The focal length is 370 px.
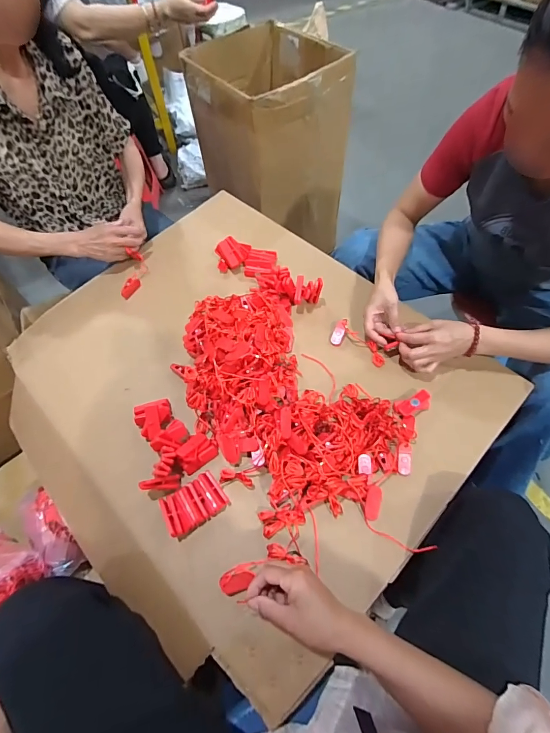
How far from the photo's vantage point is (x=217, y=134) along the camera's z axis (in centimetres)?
102.0

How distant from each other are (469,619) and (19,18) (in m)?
1.13

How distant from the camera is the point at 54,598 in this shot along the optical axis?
492 mm

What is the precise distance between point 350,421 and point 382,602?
43.3 centimetres

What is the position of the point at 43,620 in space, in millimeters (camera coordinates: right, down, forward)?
(-298, 328, 475)

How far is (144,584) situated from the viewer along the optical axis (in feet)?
1.86

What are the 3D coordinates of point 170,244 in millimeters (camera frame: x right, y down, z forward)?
(-247, -286, 866)

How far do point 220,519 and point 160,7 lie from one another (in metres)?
1.31

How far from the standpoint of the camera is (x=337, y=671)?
1.676 feet

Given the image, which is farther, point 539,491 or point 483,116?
point 539,491

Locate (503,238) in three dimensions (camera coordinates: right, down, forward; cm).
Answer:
(41.9, -23.5, 67.6)

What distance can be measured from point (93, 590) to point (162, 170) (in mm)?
1713

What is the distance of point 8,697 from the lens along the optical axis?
425 mm

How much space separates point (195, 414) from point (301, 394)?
0.627 ft

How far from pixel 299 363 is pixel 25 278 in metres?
1.43

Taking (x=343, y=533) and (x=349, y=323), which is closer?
(x=343, y=533)

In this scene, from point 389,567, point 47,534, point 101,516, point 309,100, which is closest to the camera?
point 389,567

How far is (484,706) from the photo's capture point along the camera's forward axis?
0.36m

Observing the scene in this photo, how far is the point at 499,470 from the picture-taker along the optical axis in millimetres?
744

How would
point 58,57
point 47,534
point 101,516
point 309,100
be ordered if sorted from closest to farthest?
point 101,516, point 47,534, point 58,57, point 309,100

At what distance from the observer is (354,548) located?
53.5 centimetres

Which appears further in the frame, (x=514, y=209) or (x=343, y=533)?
(x=514, y=209)

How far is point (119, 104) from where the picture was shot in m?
1.43
